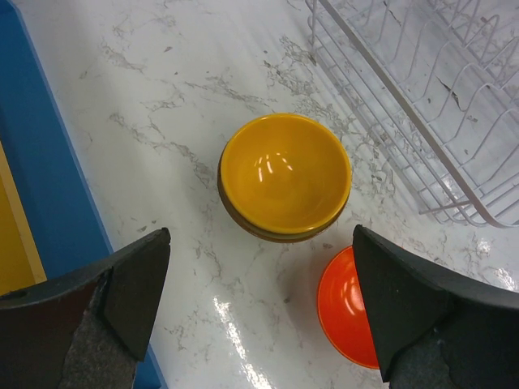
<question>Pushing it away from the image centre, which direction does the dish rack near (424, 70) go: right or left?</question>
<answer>Right.</answer>
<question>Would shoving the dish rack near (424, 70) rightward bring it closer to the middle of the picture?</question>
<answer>No.</answer>
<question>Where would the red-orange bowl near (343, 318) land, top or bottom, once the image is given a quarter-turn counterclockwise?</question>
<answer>Top.</answer>
